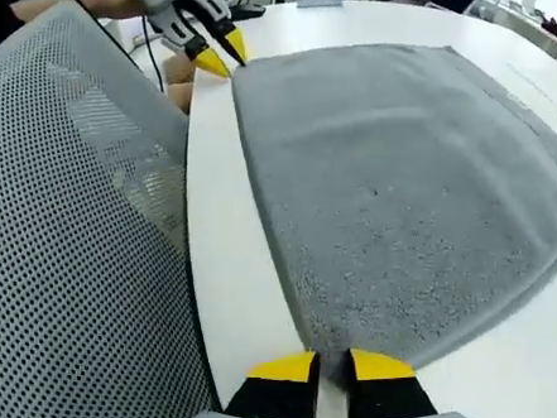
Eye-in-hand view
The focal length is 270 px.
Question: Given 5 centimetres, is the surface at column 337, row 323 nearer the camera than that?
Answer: no

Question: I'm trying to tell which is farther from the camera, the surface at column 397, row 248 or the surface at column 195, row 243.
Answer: the surface at column 195, row 243

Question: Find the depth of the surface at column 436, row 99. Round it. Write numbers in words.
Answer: twenty-three centimetres

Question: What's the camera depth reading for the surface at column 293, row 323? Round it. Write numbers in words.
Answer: thirteen centimetres

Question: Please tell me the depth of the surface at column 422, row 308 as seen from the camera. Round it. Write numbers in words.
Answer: twelve centimetres

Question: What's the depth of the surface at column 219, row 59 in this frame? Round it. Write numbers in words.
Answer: twenty-seven centimetres

